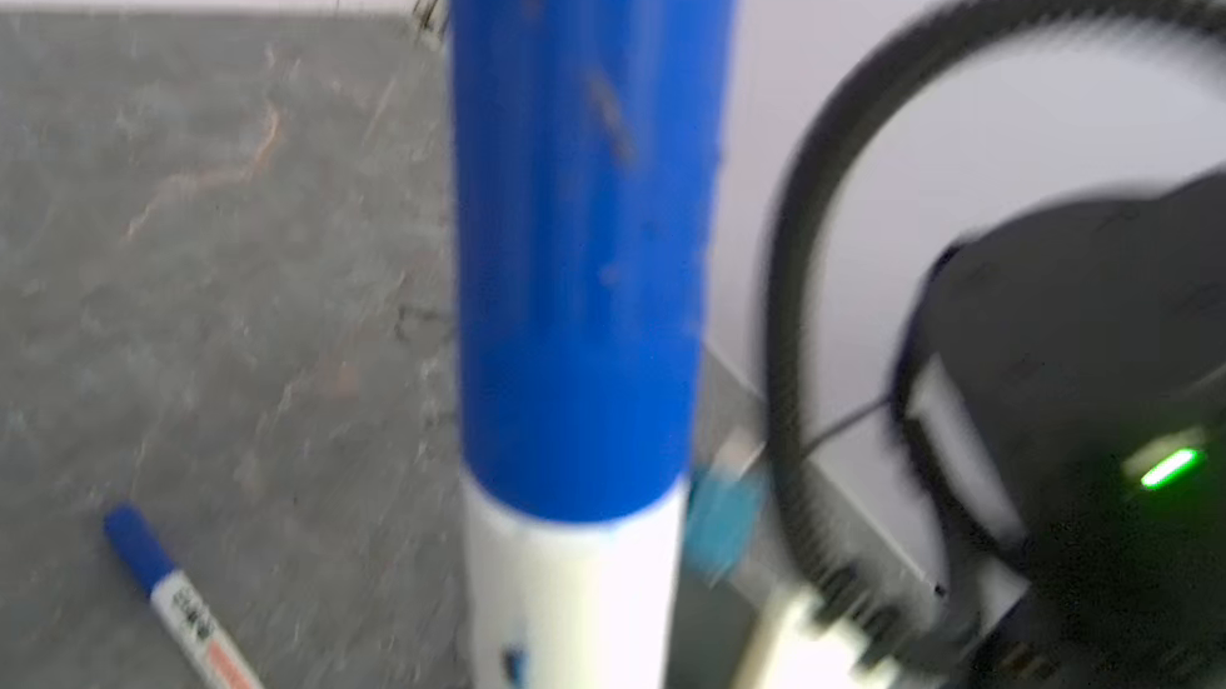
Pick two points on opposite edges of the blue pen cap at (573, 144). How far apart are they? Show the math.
Actual size ≈ 1.3 cm
Opposite edges: (455, 142), (717, 147)
Apparent size = √((717 - 455)² + (147 - 142)²) = 262 px
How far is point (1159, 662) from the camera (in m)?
0.161
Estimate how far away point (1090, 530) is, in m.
0.149
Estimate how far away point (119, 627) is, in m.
0.315
